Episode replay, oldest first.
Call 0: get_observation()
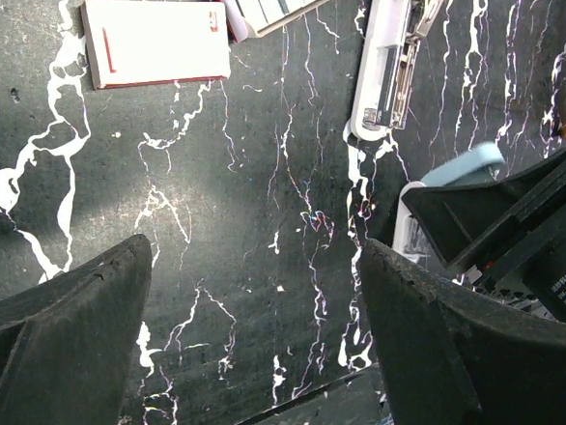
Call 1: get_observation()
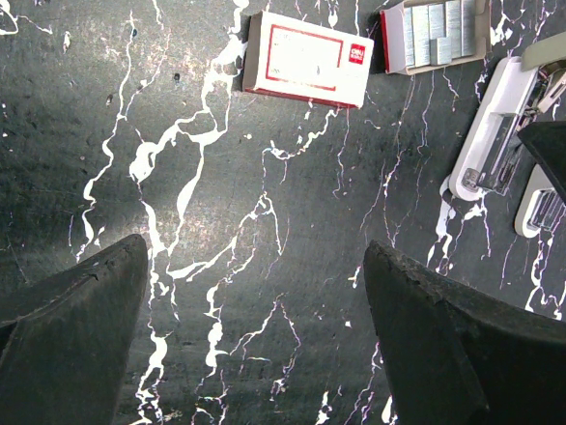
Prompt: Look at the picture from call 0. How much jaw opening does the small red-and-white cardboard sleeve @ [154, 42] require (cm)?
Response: ~3.8 cm

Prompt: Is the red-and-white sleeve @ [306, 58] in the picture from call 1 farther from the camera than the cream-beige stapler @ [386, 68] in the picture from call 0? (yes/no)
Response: no

